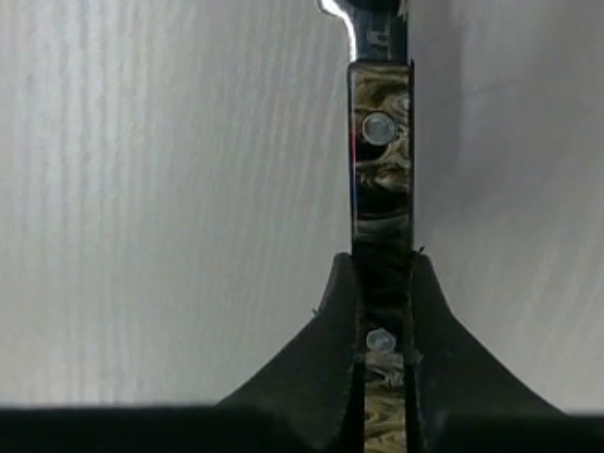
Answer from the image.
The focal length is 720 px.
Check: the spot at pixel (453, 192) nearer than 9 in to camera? Yep.
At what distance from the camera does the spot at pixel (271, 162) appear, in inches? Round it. Approx. 6 in.
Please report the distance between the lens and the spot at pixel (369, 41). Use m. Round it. Approx. 0.13 m.
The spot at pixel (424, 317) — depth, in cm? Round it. Approx. 11 cm.
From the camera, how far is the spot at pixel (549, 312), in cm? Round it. Approx. 17 cm.
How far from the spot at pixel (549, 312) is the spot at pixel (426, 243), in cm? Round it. Approx. 4 cm.
